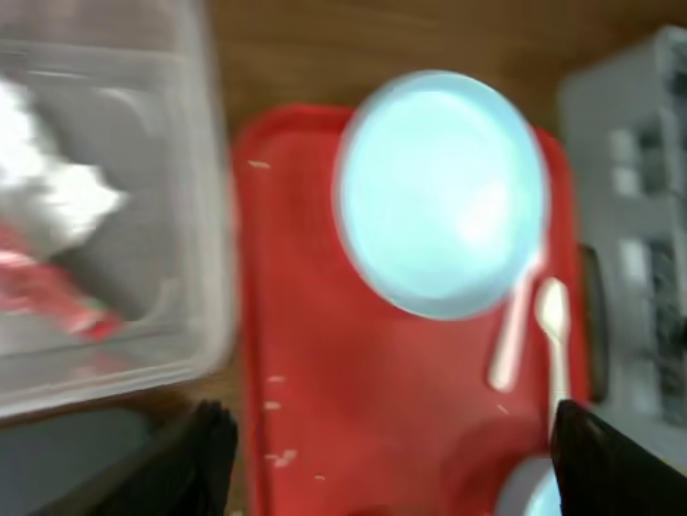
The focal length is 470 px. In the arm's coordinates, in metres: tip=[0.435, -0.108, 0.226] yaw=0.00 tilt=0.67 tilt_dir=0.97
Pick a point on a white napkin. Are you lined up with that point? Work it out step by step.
White napkin: at (23, 144)
Going straight down, the gripper lands at: (246, 335)
Error right in the image ≈ -0.120 m
Error up in the image ≈ 0.103 m
Image right, in the arm's axes = (cos(yaw), sin(yaw)) = (cos(0.00), sin(0.00)) = (1.000, 0.000)
Image up, in the arm's axes = (-sin(yaw), cos(yaw)) = (0.000, 1.000)
Move = error right × image right + error up × image up = -0.120 × (1.000, 0.000) + 0.103 × (0.000, 1.000) = (-0.120, 0.103) m
New position = tip + move = (0.435, -0.108) + (-0.120, 0.103) = (0.315, -0.005) m
Distance to move = √((-0.120)² + 0.103²) = 0.158 m
Lined up (within 0.02 m)? 0.158 ≥ 0.02, so no
